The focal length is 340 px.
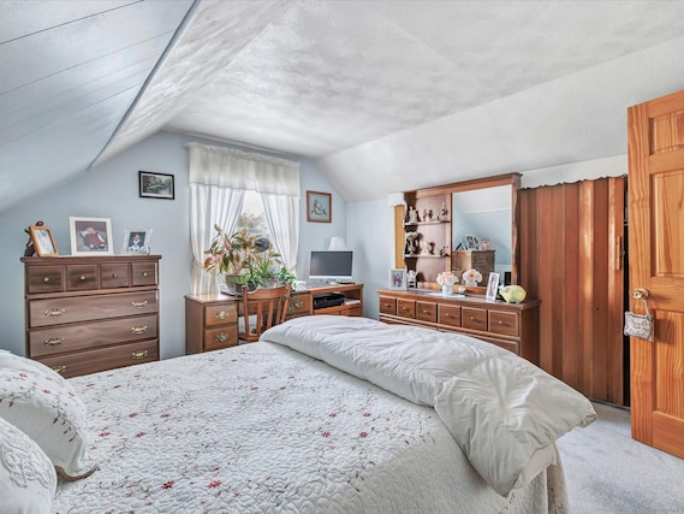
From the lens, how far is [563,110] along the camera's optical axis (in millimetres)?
2680

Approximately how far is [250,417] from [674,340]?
7.97 feet

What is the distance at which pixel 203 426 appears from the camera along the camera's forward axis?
111 cm

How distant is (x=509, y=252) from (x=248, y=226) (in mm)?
2798

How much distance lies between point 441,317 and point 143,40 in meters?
3.21

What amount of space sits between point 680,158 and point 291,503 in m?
2.64

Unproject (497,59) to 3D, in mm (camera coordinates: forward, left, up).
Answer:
(2217, -978, 1250)

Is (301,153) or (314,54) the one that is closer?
(314,54)

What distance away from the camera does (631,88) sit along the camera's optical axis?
2370mm

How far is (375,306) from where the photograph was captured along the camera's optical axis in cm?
462

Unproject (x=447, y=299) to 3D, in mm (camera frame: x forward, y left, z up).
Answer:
(3456, -1045, -419)

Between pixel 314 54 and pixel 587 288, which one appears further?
pixel 587 288

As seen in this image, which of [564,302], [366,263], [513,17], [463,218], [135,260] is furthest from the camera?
[366,263]

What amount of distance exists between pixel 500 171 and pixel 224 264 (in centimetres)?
288

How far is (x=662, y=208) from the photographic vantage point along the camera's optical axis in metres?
2.12

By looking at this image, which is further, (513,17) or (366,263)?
(366,263)

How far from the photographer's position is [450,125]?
321 centimetres

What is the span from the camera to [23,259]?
2171 mm

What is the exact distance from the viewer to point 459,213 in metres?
3.76

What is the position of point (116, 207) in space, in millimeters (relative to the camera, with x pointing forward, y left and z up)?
(3043, 2084, 454)

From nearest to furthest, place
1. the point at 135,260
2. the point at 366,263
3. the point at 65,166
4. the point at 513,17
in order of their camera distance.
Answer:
1. the point at 513,17
2. the point at 65,166
3. the point at 135,260
4. the point at 366,263

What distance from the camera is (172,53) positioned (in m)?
1.29

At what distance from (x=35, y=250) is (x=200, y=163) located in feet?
5.39
